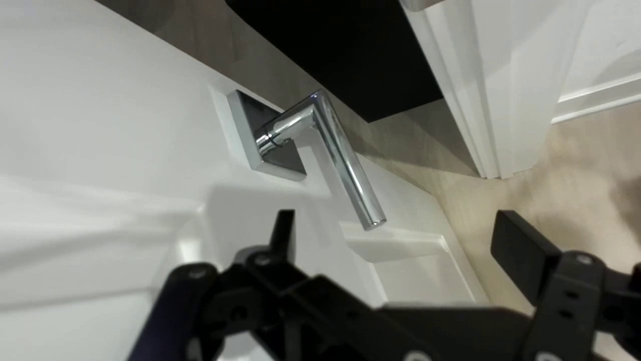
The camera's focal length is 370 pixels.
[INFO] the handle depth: 27.1 cm.
